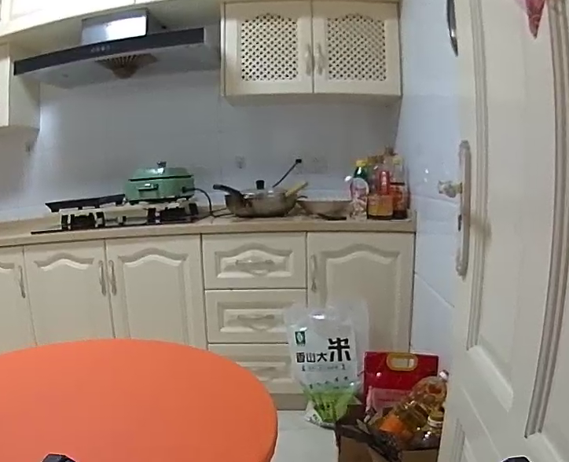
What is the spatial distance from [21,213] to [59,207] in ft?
2.088

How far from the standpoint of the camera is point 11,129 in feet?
7.717

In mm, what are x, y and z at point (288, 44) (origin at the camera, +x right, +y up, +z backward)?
(18, 818, -2007)

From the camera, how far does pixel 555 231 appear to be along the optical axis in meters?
0.495

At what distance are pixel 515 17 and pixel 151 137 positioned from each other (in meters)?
2.138

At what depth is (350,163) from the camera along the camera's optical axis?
2384 mm

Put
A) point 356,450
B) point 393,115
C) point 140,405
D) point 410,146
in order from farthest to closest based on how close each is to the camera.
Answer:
point 393,115 > point 410,146 > point 356,450 > point 140,405

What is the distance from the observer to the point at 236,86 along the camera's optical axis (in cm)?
205.2

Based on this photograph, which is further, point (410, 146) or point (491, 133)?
point (410, 146)

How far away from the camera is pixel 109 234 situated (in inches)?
75.72

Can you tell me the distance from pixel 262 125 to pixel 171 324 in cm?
108.3

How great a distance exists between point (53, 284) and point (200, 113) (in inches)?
43.54

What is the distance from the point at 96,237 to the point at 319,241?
91.9 cm

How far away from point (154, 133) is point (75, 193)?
21.65 inches

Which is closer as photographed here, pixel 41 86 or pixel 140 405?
pixel 140 405

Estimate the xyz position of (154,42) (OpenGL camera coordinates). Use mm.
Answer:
(-538, 817, -1901)

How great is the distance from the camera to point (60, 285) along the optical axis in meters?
1.957

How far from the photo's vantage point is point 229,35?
2.023 m

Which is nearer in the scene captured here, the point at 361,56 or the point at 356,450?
the point at 356,450

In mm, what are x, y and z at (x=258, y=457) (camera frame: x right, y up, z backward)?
(-26, -222, -441)

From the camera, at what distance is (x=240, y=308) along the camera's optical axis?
190.8 cm

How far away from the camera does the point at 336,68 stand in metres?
2.003

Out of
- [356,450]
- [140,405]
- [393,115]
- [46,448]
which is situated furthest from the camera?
[393,115]
